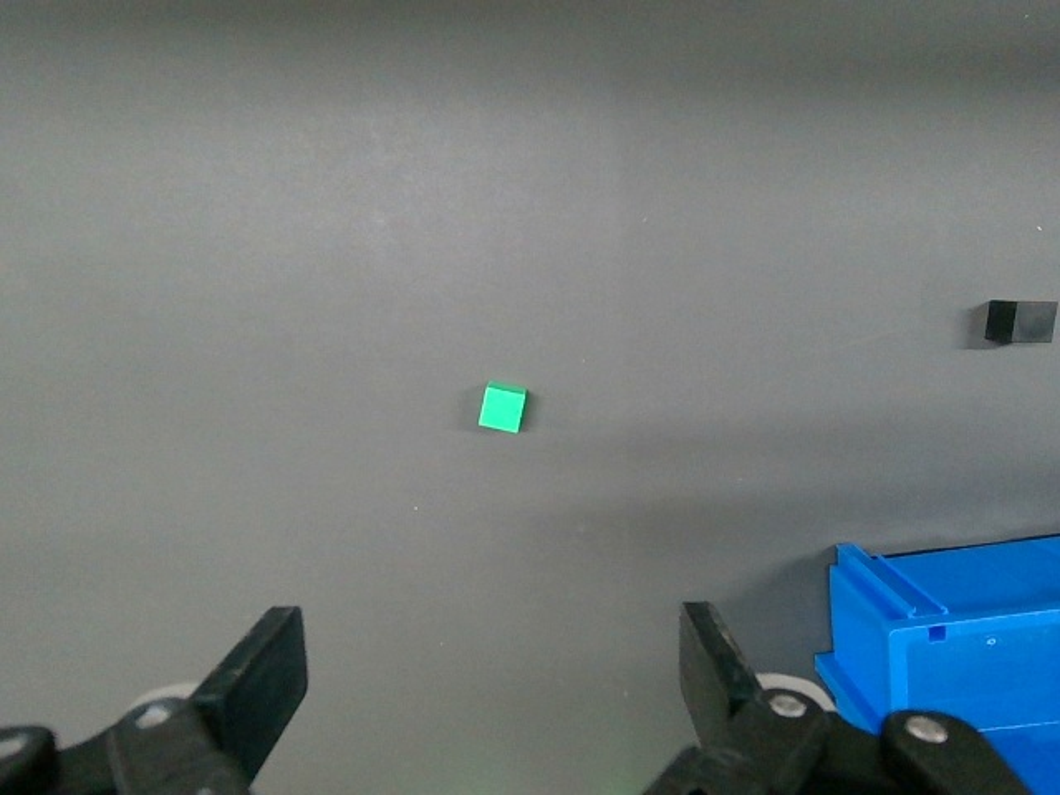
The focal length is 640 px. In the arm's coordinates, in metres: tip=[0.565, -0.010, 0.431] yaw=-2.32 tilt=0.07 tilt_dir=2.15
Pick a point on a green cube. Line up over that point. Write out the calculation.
Green cube: at (502, 408)
Where the gripper would land: (532, 398)
Gap right in the image ≈ -0.027 m
Gap up in the image ≈ -0.008 m
Image right, in the arm's axes = (cos(yaw), sin(yaw)) = (cos(-2.32), sin(-2.32)) = (-0.681, -0.732)
Image up, in the arm's axes = (-sin(yaw), cos(yaw)) = (0.732, -0.681)
Move = gap right * image right + gap up * image up = -0.027 * (-0.681, -0.732) + (-0.008) * (0.732, -0.681) = (0.013, 0.025) m
New position = tip + move = (0.565, -0.010) + (0.013, 0.025) = (0.578, 0.015) m
Distance to move = sqrt(0.013^2 + 0.025^2) = 0.028 m
Already lined up (within 0.02 m)? 0.028 >= 0.02, so no
